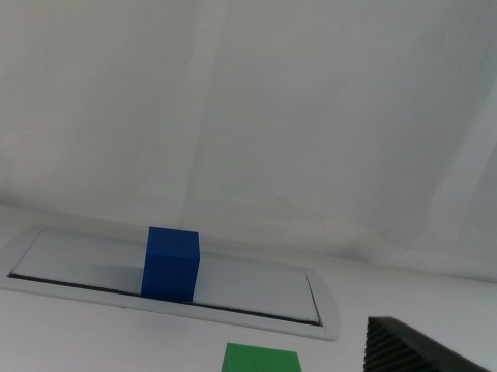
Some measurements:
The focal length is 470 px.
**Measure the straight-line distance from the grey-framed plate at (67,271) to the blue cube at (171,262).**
10.6cm

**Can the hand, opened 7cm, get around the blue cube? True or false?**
true

